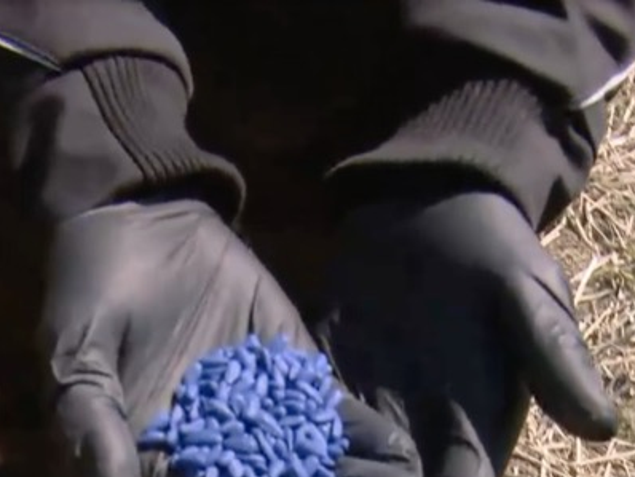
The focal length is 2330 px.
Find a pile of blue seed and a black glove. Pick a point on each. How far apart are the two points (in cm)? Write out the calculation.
Pile of blue seed: at (254, 425), depth ≈ 106.6 cm
Black glove: at (457, 361), depth ≈ 105.7 cm
Gap across the image ≈ 9.6 cm
Depth gap = 106.6 - 105.7 = 0.9 cm
Total distance = √(gap across the image² + depth gap²) = √(9.6² + 0.9²) = 9.6 cm
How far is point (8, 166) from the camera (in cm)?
106.0
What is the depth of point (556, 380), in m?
1.022
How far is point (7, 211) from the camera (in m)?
1.078
